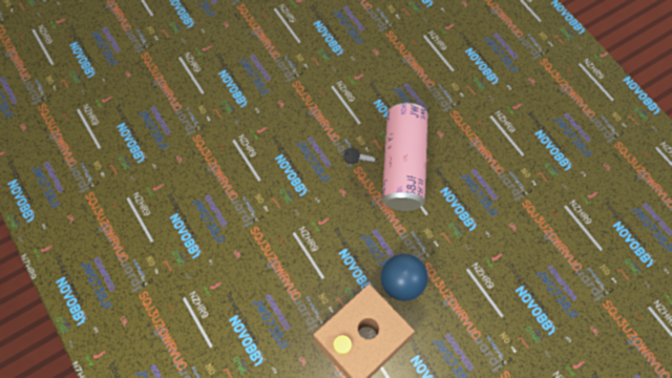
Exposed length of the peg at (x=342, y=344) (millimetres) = 8 mm
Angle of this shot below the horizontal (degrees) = 67°
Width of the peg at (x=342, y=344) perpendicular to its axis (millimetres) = 19 mm
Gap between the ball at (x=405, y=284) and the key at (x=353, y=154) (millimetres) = 143 mm
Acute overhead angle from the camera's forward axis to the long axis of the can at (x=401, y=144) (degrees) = 5°
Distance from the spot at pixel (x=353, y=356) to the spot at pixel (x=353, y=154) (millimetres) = 276 mm
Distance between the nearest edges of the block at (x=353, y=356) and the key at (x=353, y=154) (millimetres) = 178 mm
